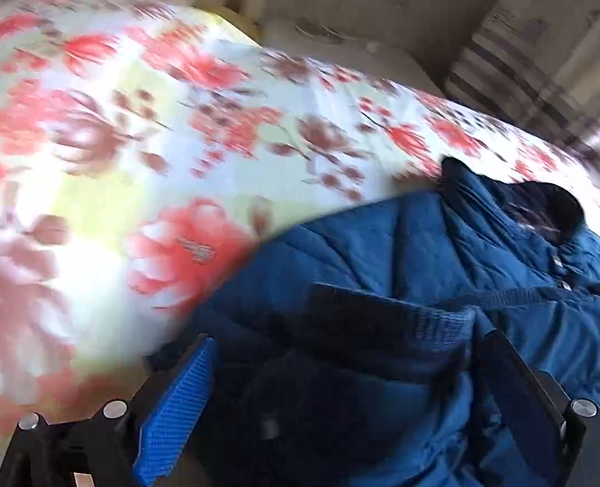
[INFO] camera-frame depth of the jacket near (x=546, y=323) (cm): 12.2
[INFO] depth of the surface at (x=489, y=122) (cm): 46.9
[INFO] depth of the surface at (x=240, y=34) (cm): 38.2
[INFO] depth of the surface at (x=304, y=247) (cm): 18.6
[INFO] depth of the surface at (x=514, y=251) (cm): 23.6
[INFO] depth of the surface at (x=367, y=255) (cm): 19.7
